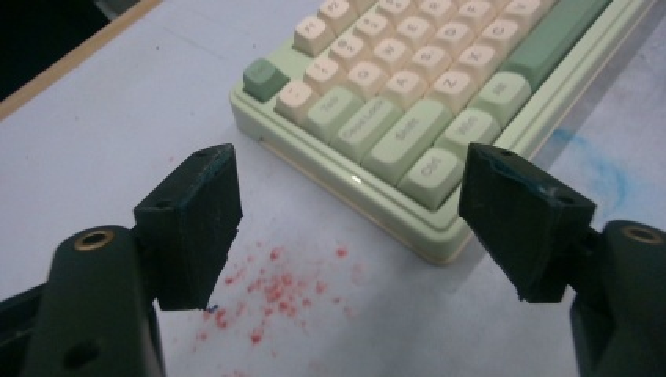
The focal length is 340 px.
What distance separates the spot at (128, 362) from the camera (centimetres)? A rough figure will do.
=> 5 centimetres
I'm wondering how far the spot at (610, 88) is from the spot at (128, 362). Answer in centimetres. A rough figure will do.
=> 21 centimetres
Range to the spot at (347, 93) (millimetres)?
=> 158 millimetres
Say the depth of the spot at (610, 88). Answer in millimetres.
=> 158 millimetres
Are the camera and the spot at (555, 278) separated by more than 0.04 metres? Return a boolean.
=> True
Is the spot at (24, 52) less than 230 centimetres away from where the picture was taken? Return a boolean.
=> True
